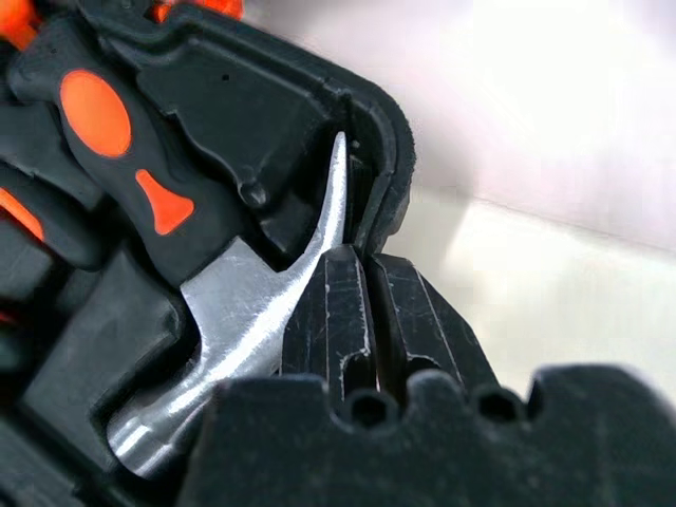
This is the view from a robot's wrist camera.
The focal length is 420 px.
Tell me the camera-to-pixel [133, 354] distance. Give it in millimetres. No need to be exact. 112 millimeters
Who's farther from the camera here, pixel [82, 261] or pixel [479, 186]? pixel [479, 186]
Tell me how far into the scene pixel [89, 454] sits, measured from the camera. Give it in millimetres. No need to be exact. 111 millimeters
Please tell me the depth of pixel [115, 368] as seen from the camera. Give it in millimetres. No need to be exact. 113 millimeters
